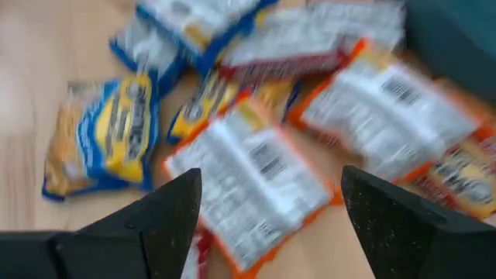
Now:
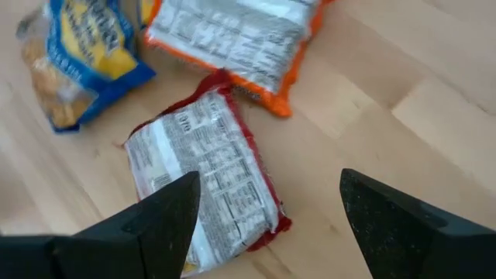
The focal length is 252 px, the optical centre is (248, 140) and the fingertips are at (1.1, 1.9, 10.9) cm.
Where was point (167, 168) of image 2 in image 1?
out of view
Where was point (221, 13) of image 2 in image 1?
[233, 180]
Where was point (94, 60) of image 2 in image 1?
[112, 156]
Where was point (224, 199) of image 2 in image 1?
out of view
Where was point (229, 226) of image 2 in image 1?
out of view
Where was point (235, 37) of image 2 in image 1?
[233, 209]
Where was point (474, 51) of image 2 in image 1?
out of view
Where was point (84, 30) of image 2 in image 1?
[119, 124]
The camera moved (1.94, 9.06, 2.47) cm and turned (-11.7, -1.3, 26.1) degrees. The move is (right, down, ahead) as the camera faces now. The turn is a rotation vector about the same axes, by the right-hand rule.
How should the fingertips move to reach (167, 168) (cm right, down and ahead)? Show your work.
Same point in image 1: out of view, so can't triangulate
Depth ≈ 18.7 cm
Right of the camera = (x - centre x) · depth / focal length = (167 - 248) · 18.7 / 252 = -6.0 cm
Down from the camera = (y - centre y) · depth / focal length = (168 - 140) · 18.7 / 252 = 2.1 cm
Offset = (right, down, depth) - fingertips = (-6.0, 2.1, 18.7) - (1.1, 1.9, 10.9) = (-7.1, 0.2, 7.8) cm
Is that point where the fingertips would close? no
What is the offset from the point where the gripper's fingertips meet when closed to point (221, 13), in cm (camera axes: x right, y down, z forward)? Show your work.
Same point in image 1: (233, 180)
Lens distortion: small
With the camera's turn undone = (233, 180) rotated by (11.7, 1.3, -26.1) degrees = (246, 131)
Parallax in y = 131 - 13 = 118 px
Pixels from centre = 131 - 140 = -9 px
Depth = (focal length · move down - pixels from centre · move ahead) / parallax = (252 · 9.06 - (-9) · 2.47) / 118 = (2283.12 - (-22.23)) / 118 = 2305.35 / 118 = 19.5 cm
Right of the camera = (x - centre x) · depth / focal length = (221 - 248) · 19.5 / 252 = -2.1 cm
Down from the camera = (y - centre y) · depth / focal length = (13 - 140) · 19.5 / 252 = -9.8 cm
Offset = (right, down, depth) - fingertips = (-2.1, -9.8, 19.5) - (1.1, 1.9, 10.9) = (-3.2, -11.7, 8.6) cm
Is that point where the fingertips would close? no
